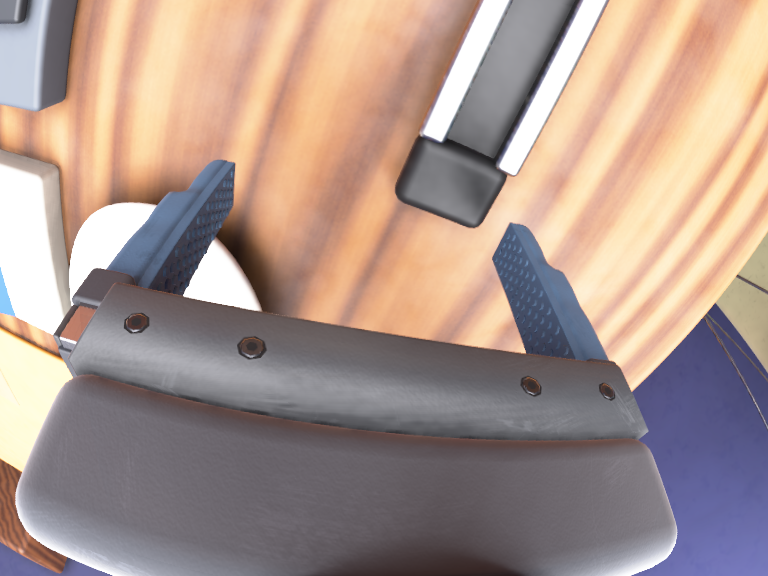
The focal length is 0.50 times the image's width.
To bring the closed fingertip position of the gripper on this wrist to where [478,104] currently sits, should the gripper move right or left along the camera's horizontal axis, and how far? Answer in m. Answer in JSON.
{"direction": "right", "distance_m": 0.044}

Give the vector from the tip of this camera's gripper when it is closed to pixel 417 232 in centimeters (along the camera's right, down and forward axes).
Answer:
(2.1, 0.2, 4.8)

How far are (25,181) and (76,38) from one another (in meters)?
0.09

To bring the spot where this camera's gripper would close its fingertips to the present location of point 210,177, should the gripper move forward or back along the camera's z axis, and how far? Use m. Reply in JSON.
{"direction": "back", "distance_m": 0.030}

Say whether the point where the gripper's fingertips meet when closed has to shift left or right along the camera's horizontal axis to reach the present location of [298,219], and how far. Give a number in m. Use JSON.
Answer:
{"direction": "left", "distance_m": 0.040}

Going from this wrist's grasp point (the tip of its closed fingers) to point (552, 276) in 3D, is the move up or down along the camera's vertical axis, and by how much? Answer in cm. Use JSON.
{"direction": "down", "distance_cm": 2.6}

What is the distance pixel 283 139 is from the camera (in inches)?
6.59

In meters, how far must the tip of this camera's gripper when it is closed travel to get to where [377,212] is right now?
0.04

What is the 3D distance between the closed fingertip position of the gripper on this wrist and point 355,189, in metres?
0.04

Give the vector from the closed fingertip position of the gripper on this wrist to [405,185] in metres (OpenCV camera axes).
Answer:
(0.014, -0.014, 0.014)

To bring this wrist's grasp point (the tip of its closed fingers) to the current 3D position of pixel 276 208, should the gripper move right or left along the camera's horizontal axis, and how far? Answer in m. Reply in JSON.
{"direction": "left", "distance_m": 0.050}

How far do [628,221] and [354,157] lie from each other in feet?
0.51

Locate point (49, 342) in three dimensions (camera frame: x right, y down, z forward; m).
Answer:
(-0.308, 0.050, 0.261)

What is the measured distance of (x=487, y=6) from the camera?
0.11m

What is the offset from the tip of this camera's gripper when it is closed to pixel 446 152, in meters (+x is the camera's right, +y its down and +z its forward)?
(0.030, -0.026, 0.004)

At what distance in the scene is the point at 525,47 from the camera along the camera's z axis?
0.13 metres

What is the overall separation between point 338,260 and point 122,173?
0.13 m

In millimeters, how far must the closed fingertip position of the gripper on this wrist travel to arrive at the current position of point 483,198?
52

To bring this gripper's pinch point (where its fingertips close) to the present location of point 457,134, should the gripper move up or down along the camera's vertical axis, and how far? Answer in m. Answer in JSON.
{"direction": "up", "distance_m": 0.036}

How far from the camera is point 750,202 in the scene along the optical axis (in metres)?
0.17
